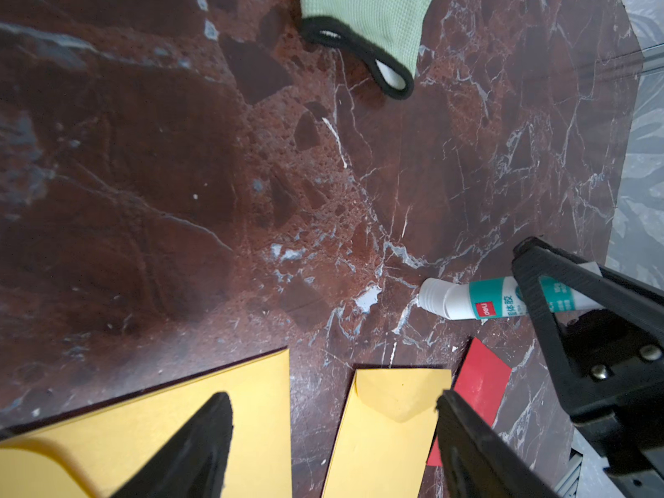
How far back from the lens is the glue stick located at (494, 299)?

17.2 cm

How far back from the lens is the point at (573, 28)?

30.0 cm

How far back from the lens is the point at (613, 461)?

12.6 cm

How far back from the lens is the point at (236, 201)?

12.6 cm

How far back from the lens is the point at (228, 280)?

12.9 cm

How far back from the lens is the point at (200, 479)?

7.9 cm

